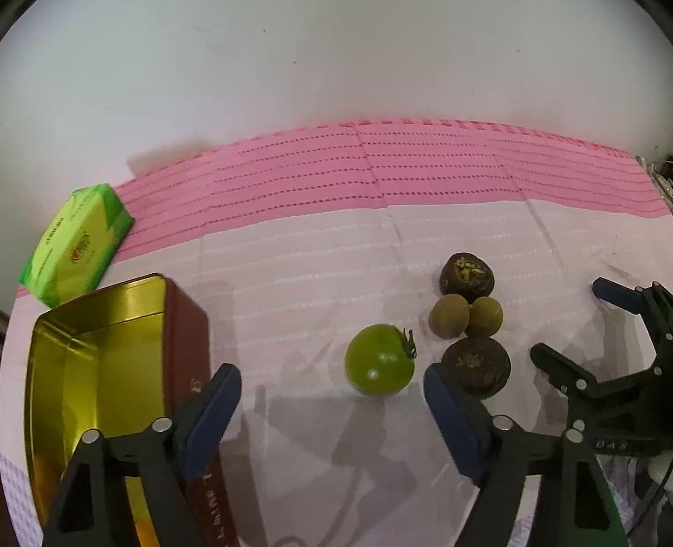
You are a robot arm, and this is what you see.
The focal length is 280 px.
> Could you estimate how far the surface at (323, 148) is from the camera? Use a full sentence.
The z-distance from the camera to the surface at (323, 148) is 27.1 cm.
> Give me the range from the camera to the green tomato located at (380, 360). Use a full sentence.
The distance from the camera to the green tomato located at (380, 360) is 12.8 cm.
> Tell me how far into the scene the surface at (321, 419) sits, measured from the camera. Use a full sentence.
The surface at (321, 419) lies at roughly 14.1 cm from the camera.
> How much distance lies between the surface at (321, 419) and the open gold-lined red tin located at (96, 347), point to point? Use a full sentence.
The surface at (321, 419) and the open gold-lined red tin located at (96, 347) sit about 20.0 cm from each other.
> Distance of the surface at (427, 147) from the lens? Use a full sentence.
The surface at (427, 147) sits 26.7 cm from the camera.
